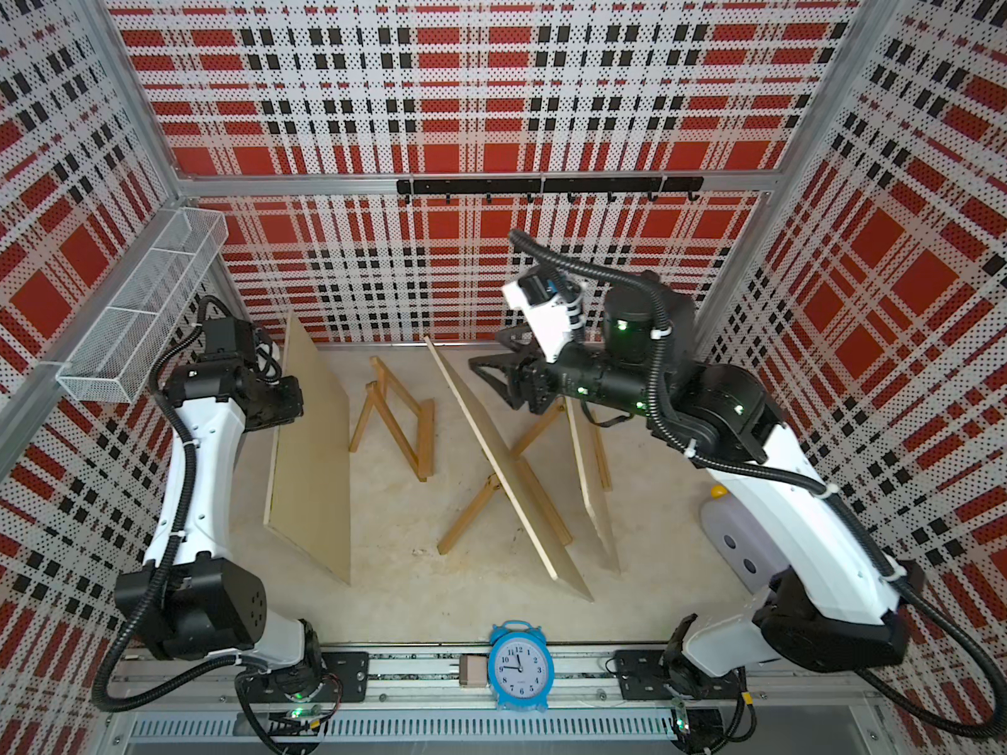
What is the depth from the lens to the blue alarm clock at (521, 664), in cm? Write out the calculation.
Physical size ≈ 10.2 cm
Opposite edges: (489, 664), (553, 664)
Size in the image = 553 - 489 = 64 px
Focal length ≈ 460 px
Distance from the camera = focal length × physical size / size in the image = 460 × 10.2 / 64 = 73.3 cm
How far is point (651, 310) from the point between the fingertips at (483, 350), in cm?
22.2
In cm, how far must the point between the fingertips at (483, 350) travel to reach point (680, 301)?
23.7
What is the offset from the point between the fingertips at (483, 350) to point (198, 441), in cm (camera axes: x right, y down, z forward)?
-29.9, 10.1, -7.9
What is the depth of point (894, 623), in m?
0.376
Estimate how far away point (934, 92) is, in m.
0.641
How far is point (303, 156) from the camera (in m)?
0.884
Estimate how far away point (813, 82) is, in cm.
79.6
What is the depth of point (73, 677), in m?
0.676
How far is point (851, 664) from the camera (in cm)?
40.6
